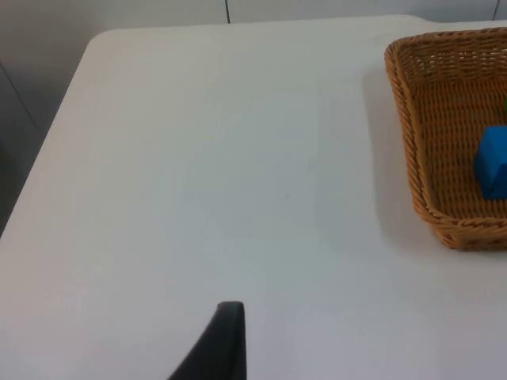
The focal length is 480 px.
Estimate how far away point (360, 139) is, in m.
0.57
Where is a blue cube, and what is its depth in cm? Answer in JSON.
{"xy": [489, 162], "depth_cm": 46.1}
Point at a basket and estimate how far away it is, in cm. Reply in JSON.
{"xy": [447, 75], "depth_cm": 60.2}
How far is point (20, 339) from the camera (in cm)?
43.4
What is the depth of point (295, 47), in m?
0.70
